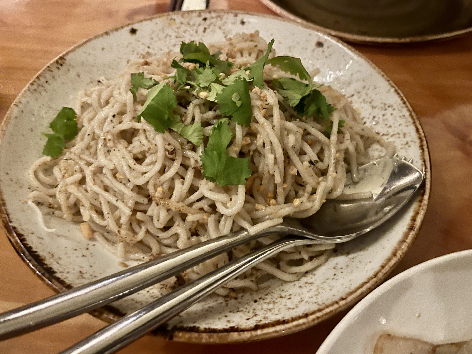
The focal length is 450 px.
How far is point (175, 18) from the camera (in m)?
0.41
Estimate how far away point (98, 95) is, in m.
0.35
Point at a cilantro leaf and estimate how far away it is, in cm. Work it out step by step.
Position in the image: (221, 160)
Endpoints: (213, 126), (231, 185)
Span in pixels = sqrt((231 - 213)**2 + (185 - 126)**2) = 62 px
Actual span ~ 3.8 cm
Distance = focal length * actual span / span in pixels = 450 * 3.8 / 62 = 27.6 cm
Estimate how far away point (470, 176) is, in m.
0.37
